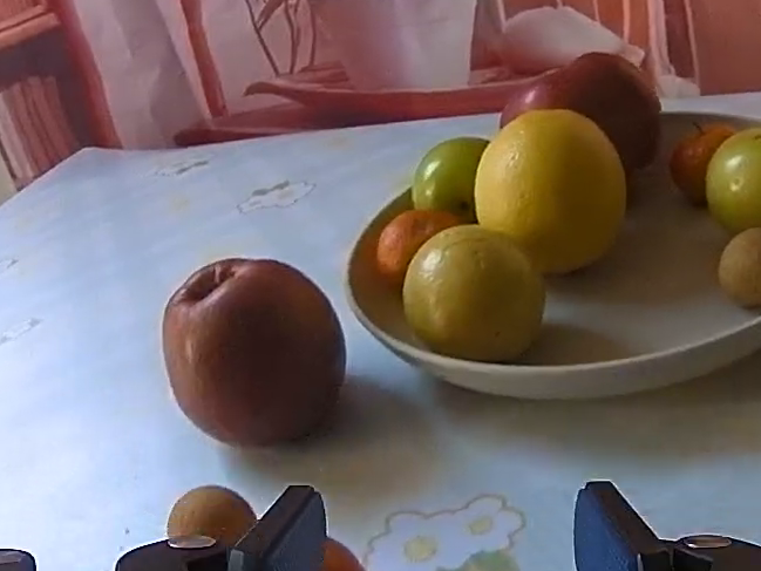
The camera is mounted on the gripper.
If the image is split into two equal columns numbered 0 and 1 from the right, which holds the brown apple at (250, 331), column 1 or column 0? column 1
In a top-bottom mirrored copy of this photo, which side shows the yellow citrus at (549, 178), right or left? right
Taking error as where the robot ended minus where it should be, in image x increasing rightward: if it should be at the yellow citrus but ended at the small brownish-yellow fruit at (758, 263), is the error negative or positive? positive
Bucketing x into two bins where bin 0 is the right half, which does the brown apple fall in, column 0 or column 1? column 1
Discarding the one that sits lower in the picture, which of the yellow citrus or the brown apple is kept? the yellow citrus
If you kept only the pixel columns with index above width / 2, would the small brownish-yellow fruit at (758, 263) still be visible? yes
